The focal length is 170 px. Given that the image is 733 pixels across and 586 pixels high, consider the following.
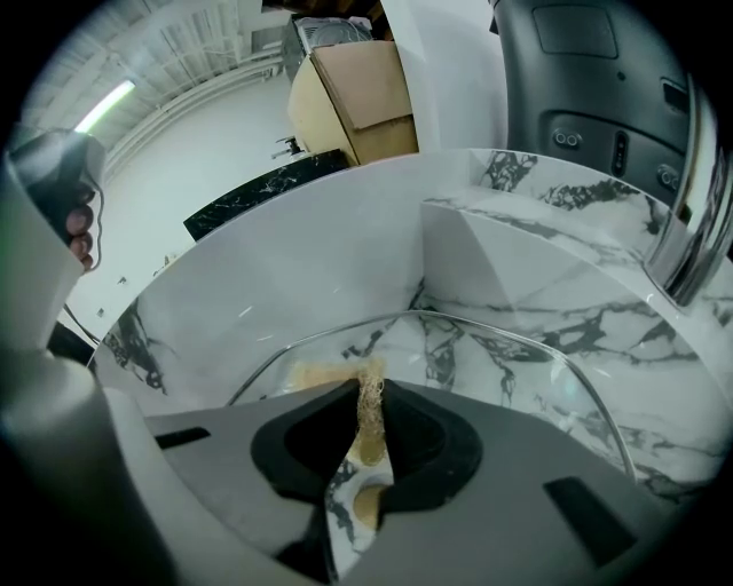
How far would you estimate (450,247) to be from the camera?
5.47 inches

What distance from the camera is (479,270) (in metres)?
0.124

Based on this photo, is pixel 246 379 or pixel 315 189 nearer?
pixel 315 189

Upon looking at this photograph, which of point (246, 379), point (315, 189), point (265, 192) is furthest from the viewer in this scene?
point (265, 192)

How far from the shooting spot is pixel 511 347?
12.5 cm

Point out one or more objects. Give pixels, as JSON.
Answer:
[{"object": "round clear glass pot lid", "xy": [518, 382]}]

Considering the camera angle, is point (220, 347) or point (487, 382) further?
point (487, 382)

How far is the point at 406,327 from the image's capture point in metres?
0.201

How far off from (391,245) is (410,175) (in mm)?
61

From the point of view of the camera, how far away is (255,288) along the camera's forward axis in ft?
0.358

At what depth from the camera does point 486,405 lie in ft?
0.207

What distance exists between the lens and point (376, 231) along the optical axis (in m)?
0.135

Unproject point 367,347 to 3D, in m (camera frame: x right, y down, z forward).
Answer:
(-0.001, 0.059, 0.193)

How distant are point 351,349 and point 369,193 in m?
0.159

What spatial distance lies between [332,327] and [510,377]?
181 mm

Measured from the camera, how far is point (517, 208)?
0.327ft

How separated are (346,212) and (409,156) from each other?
2.75 inches

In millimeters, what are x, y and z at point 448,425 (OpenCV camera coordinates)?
(31, 50, 54)
